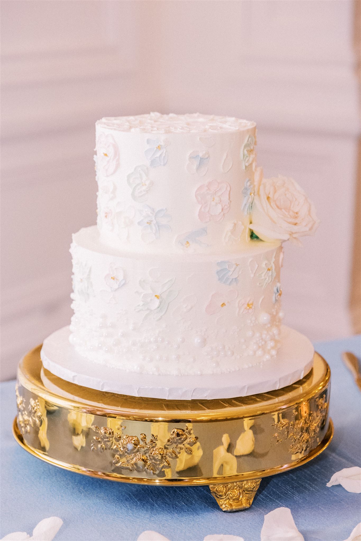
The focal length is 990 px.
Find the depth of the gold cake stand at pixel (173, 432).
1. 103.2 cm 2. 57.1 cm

1. 103.2 cm

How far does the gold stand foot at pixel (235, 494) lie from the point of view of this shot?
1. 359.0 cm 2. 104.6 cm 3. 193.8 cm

2. 104.6 cm

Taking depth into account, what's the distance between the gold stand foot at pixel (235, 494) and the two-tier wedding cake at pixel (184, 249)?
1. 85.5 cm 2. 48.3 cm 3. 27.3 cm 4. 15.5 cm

3. 27.3 cm

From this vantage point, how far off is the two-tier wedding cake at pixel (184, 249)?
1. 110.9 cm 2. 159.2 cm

1. 110.9 cm

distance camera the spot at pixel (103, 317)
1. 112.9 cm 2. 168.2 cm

1. 112.9 cm

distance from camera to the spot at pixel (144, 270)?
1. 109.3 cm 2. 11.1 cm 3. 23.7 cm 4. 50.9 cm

1. 109.3 cm

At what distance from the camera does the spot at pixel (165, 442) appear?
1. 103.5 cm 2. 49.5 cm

1. 103.5 cm

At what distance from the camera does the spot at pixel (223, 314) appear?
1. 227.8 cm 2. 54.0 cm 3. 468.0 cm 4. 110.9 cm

4. 110.9 cm

